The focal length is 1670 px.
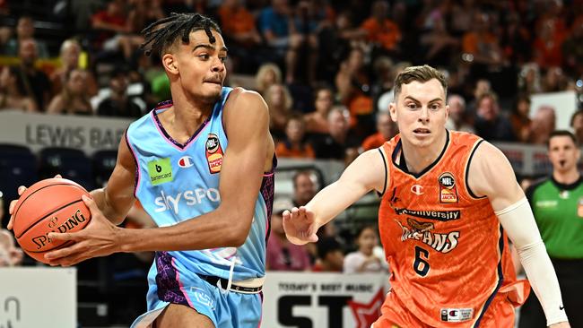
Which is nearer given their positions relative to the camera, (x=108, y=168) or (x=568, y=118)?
(x=108, y=168)

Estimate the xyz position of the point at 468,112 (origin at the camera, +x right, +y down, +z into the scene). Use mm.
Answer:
(2304, -671, 21709)

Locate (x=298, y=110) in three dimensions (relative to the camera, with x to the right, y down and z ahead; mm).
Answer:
(83, -655, 20498)

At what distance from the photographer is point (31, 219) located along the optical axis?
21.5ft

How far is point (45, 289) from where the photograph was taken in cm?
1143

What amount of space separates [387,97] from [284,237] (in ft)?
19.3

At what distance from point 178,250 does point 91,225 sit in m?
0.39

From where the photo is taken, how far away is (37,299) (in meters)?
11.4

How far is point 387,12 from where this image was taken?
2818 cm

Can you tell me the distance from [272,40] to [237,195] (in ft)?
56.0

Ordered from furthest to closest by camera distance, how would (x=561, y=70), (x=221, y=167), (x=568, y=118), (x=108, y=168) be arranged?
(x=561, y=70) → (x=568, y=118) → (x=108, y=168) → (x=221, y=167)

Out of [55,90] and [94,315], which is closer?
[94,315]

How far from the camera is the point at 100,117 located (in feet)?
53.3

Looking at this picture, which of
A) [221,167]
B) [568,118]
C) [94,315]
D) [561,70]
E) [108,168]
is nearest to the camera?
[221,167]

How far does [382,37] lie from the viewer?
1027 inches

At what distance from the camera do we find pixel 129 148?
748cm

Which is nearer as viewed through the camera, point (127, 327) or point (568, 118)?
point (127, 327)

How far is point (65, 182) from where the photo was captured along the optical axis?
6.87m

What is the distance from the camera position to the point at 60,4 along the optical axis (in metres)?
21.5

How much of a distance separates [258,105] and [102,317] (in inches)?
261

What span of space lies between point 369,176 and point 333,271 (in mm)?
6996

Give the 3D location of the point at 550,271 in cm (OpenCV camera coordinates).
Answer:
(120, 50, 772)

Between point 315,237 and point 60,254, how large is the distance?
1.85m
